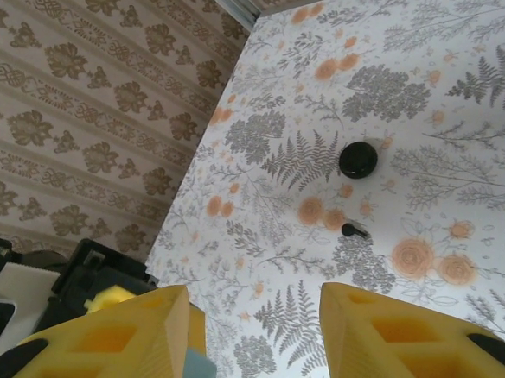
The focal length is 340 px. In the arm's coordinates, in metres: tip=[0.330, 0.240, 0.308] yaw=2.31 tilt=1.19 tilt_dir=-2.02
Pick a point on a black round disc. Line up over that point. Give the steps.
Black round disc: at (358, 160)
Spot straight below the gripper: (501, 362)
Offset right in the picture ≈ -0.066 m
Offset up in the picture ≈ 0.223 m
Picture right, in the arm's axes = (cos(yaw), sin(yaw)) = (cos(2.31), sin(2.31)) = (-0.674, 0.739)
Picture up, in the arm's axes = (-sin(yaw), cos(yaw)) = (-0.739, -0.674)
Move = offset right * picture right + offset up * picture up = -0.066 * (-0.674, 0.739) + 0.223 * (-0.739, -0.674) = (-0.120, -0.199) m
New position = tip + move = (0.330, 0.240) + (-0.120, -0.199) = (0.210, 0.041) m
Distance to move = sqrt((-0.120)^2 + (-0.199)^2) = 0.232 m
Lined up before the move (within 0.02 m)? 0.232 >= 0.02, so no
